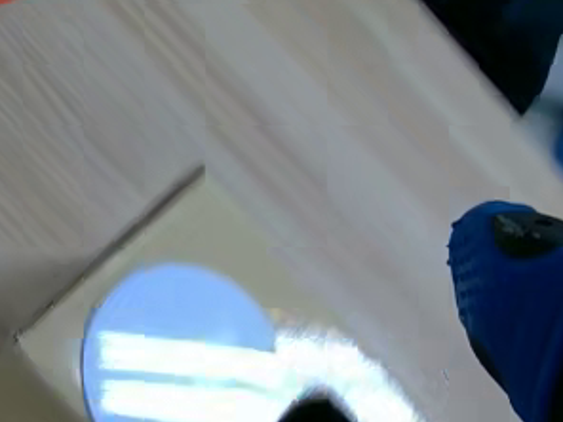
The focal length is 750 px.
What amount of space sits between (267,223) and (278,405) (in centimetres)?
17.4

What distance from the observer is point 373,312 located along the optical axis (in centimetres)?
43.7

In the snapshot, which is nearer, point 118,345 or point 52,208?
point 118,345

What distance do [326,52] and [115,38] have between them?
0.150 meters

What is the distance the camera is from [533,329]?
9.9 cm

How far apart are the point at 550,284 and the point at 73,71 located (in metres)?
0.332

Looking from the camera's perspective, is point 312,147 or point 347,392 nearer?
point 347,392

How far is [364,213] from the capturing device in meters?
0.460

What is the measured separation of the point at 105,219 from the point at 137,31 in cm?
11.8

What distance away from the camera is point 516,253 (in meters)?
0.103

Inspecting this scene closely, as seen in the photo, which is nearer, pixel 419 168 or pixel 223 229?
pixel 223 229

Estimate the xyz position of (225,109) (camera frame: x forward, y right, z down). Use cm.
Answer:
(43.1, -3.3, -5.9)

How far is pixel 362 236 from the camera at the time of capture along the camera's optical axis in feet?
1.486

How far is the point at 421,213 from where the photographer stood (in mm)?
487

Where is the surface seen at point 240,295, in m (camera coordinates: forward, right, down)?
(0.263, -0.015, 0.030)

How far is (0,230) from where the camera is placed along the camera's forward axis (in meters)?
0.333

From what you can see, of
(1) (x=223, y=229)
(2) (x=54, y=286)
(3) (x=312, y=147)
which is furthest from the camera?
(3) (x=312, y=147)

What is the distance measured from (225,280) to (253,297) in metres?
0.013

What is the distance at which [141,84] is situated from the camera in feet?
1.329

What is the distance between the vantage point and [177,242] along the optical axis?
0.258 m

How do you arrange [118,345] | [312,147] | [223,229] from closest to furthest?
[118,345] → [223,229] → [312,147]

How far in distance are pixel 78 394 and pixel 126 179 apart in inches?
6.81

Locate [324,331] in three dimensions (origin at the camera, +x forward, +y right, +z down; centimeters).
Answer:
(27.9, 1.5, 4.5)
